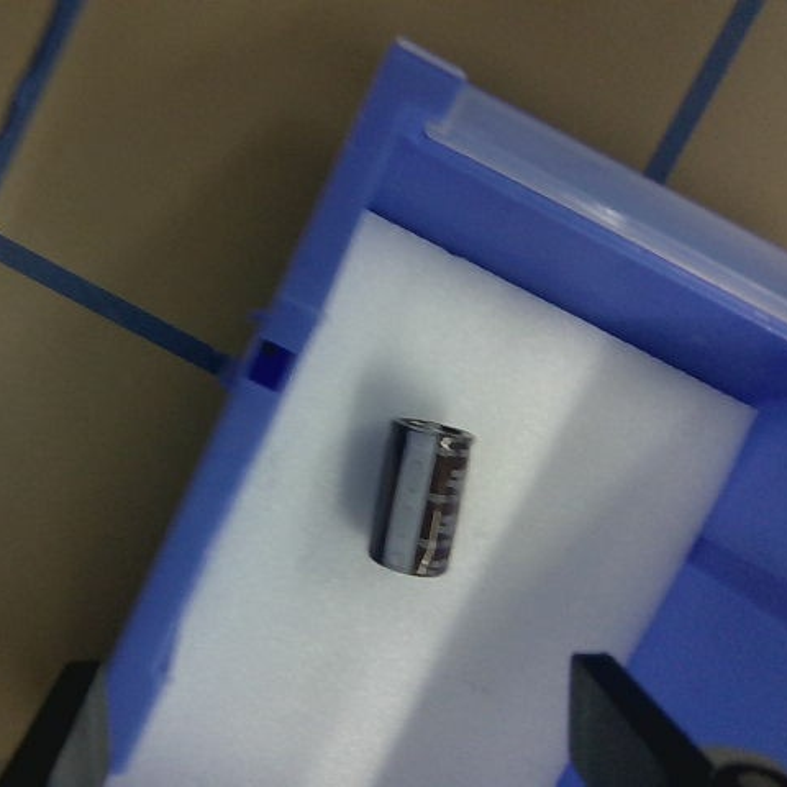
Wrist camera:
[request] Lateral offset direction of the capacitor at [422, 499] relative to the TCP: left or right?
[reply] right
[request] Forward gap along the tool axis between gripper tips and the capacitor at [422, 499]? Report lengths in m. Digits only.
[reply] 0.131
